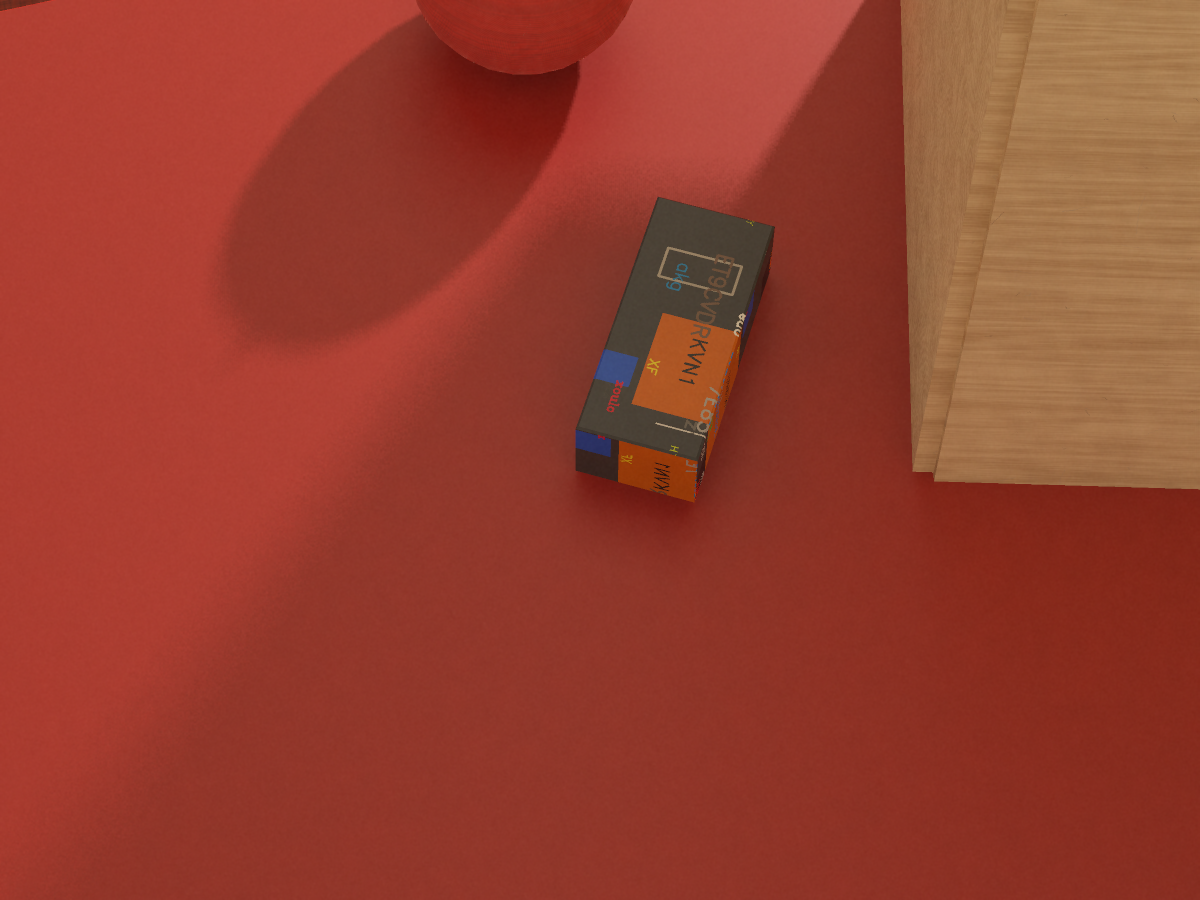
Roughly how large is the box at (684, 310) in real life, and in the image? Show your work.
Physical size ~ 10.1 cm
Edge pixels: (628, 484), (717, 212)
Apparent size = sqrt((717 - 628)**2 + (484 - 212)**2) = 286 px
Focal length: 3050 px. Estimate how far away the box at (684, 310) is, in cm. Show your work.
Distance from the camera = focal length * physical size / apparent size = 3050 * 10.1 / 286 = 107.7 cm
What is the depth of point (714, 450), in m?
1.04
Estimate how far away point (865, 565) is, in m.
1.02
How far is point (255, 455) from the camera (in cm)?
103.5
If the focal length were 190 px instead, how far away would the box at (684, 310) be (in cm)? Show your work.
Distance from the camera = focal length * physical size / apparent size = 190 * 10.1 / 286 = 6.7 cm
